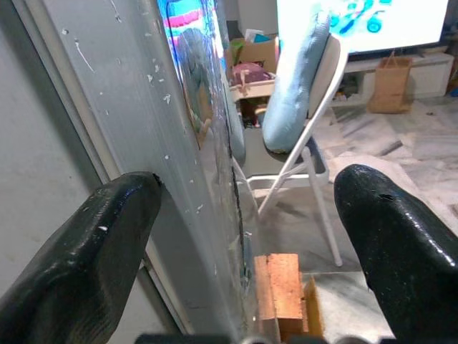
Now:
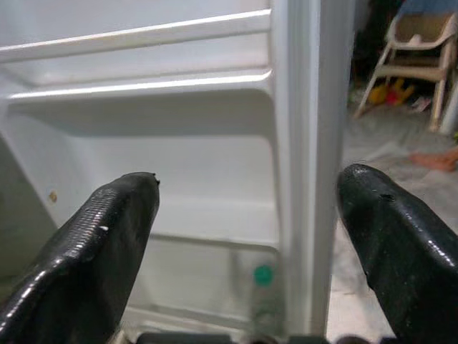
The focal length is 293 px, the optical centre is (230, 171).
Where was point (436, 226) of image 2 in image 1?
on the gripper
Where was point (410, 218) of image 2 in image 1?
on the gripper
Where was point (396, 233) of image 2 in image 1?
on the gripper
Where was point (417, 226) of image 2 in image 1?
on the gripper
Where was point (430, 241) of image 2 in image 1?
on the gripper
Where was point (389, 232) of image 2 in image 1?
on the gripper
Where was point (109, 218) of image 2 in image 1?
on the gripper
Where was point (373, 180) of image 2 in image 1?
on the gripper
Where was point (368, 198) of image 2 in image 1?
on the gripper
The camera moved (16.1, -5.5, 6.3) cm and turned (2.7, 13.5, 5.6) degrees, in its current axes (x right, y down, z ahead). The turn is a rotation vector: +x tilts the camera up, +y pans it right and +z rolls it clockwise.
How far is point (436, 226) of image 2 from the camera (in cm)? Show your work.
In image 1: it moves with the camera, so can't triangulate
Depth by eye ≈ 6.4 cm
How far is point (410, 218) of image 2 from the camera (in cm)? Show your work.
In image 1: it moves with the camera, so can't triangulate
Depth by eye ≈ 6.7 cm
